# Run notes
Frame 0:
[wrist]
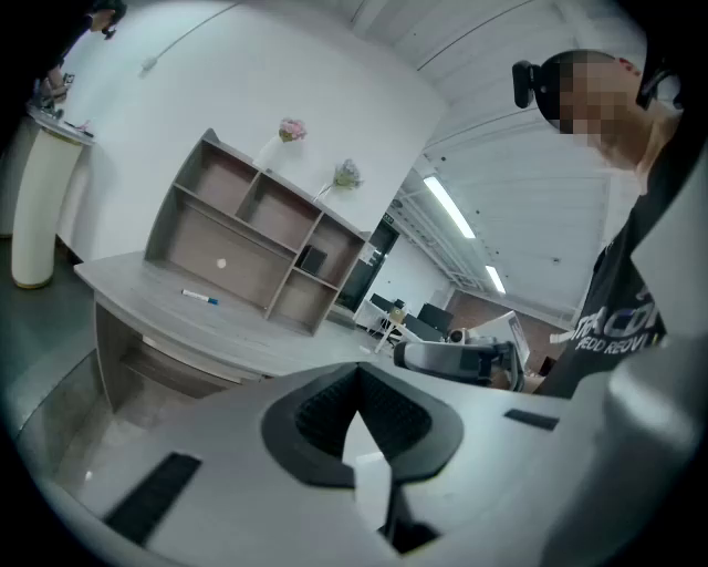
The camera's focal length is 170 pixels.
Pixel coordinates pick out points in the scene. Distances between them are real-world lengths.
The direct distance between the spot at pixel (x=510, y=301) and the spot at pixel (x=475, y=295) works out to 1.1m.
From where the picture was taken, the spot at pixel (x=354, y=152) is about 0.8m away.
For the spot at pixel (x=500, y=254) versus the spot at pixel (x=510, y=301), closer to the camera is the spot at pixel (x=500, y=254).
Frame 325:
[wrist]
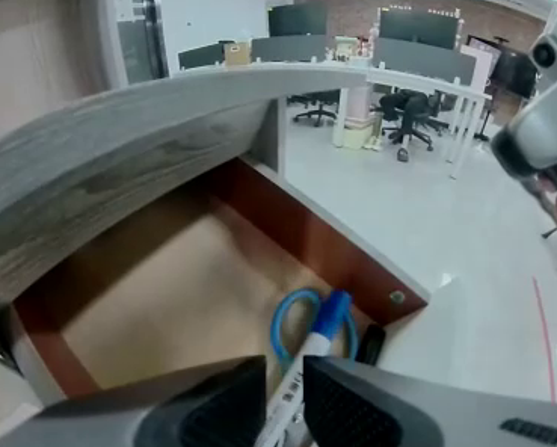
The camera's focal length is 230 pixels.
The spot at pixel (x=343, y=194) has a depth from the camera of 1.5m.
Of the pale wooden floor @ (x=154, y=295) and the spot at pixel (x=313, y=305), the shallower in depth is the pale wooden floor @ (x=154, y=295).
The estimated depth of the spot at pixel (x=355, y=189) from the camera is 1.6m.
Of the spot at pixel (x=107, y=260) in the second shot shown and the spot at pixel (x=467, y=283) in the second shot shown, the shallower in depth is the spot at pixel (x=107, y=260) in the second shot shown.
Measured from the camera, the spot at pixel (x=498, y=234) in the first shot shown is 2.2m away.
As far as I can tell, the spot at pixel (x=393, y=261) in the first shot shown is 4.2m from the camera.
